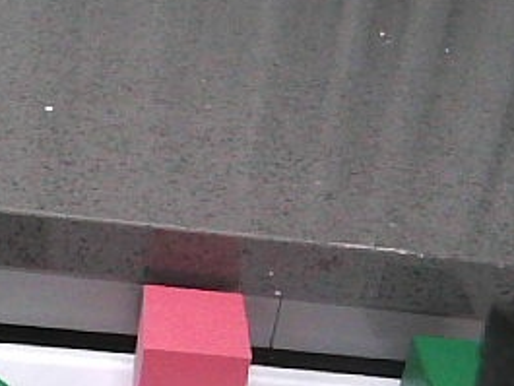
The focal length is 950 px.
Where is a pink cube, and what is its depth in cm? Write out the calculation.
Position in the image: (192, 357)
Edge pixels: (135, 359), (247, 369)
Size in pixels = √((247 − 135)² + (369 − 359)²) = 112 px
Real size ≈ 6.0 cm
Distance = focal length × real size ÷ size in pixels = 950 × 6.0 ÷ 112 = 50.9 cm
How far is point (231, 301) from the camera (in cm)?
55.2
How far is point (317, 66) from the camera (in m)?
0.84
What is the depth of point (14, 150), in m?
0.62
